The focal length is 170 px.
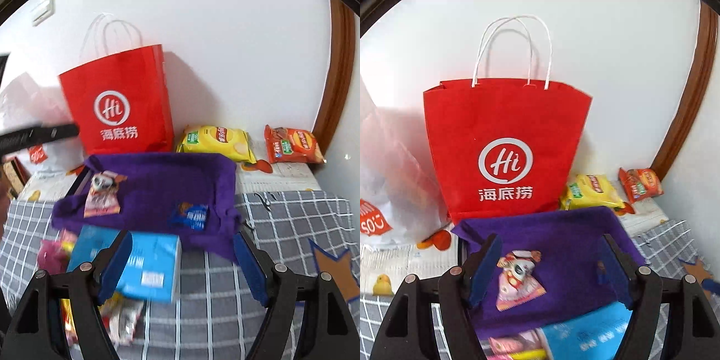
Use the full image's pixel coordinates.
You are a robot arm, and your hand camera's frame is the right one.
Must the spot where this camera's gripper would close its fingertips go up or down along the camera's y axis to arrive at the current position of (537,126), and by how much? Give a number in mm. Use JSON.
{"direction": "up", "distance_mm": 120}

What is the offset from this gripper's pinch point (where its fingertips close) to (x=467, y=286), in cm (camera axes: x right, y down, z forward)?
(-4.2, 0.4, -6.5)

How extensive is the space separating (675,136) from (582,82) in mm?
422

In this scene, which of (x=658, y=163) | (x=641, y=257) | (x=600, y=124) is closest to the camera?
(x=641, y=257)

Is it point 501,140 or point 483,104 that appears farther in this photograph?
point 501,140

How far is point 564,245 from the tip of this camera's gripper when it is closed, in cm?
21.4

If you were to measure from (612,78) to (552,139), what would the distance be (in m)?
0.233

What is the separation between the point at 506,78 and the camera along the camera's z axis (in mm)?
261

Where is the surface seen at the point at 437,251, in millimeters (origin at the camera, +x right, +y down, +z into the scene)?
(-203, 133, 266)

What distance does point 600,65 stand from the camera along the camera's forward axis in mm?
285

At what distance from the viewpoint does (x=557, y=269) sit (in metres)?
0.276

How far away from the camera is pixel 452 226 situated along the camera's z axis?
323mm

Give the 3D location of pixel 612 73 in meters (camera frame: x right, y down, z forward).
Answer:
(0.158, -0.244, 0.303)

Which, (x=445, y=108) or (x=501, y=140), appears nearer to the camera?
(x=445, y=108)

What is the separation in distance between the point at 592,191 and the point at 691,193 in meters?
0.411

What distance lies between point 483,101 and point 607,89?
28.5 centimetres

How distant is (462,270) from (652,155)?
67.3 centimetres

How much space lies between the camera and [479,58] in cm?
21.4

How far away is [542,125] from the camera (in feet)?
0.760

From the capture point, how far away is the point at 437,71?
20.8 cm

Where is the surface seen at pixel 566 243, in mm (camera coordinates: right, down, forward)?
(52, 127, 324)

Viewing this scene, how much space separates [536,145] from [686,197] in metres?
0.588

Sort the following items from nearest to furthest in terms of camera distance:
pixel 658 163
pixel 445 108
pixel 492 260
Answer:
1. pixel 492 260
2. pixel 445 108
3. pixel 658 163

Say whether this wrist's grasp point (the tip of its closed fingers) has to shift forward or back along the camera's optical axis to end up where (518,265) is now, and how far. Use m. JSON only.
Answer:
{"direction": "forward", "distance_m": 0.090}

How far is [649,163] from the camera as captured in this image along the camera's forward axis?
0.568m

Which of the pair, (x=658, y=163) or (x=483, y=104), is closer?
(x=483, y=104)

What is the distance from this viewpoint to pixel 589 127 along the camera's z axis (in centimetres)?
38.9
